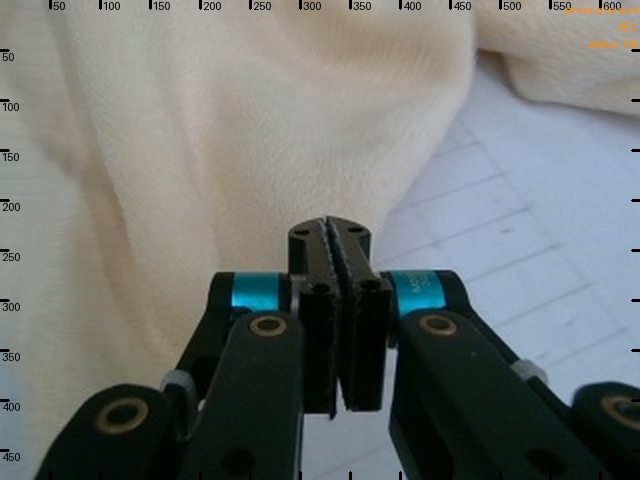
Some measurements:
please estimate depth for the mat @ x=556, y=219 197 millimeters
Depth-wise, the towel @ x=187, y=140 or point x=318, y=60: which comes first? The towel @ x=187, y=140
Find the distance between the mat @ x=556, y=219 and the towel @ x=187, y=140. 163 millimeters
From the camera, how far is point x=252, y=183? 182 millimeters
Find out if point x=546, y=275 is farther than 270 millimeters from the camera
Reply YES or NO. NO
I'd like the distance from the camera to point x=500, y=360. 65 millimeters
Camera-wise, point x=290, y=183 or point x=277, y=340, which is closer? Point x=277, y=340
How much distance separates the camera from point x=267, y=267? 169 millimeters
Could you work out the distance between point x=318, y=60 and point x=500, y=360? 186 millimeters
